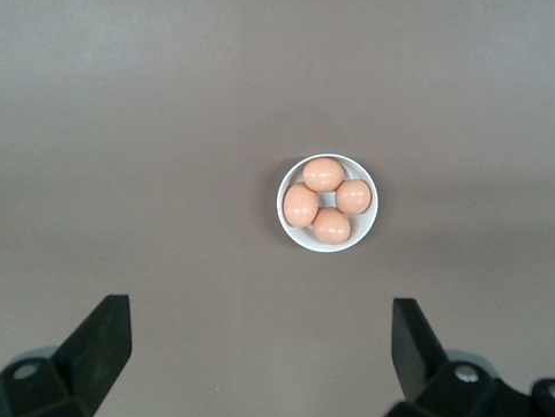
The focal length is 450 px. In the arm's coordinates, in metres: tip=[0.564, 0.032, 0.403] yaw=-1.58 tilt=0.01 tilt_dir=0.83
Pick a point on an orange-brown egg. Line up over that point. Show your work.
Orange-brown egg: at (331, 226)
Going straight down, the gripper lands at: (286, 157)
Gap right in the image ≈ 0.055 m
Gap up in the image ≈ -0.079 m
Image right, in the arm's axes = (cos(yaw), sin(yaw)) = (cos(-1.58), sin(-1.58)) = (-0.009, -1.000)
Image up, in the arm's axes = (-sin(yaw), cos(yaw)) = (1.000, -0.009)
Move = gap right * image right + gap up * image up = 0.055 * (-0.009, -1.000) + (-0.079) * (1.000, -0.009) = (-0.079, -0.054) m
Target = tip + move = (0.564, 0.032) + (-0.079, -0.054) = (0.485, -0.022) m
Distance to move = sqrt((-0.079)^2 + (-0.054)^2) = 0.096 m
Lined up before moving (within 0.02 m)? 0.096 >= 0.02, so no
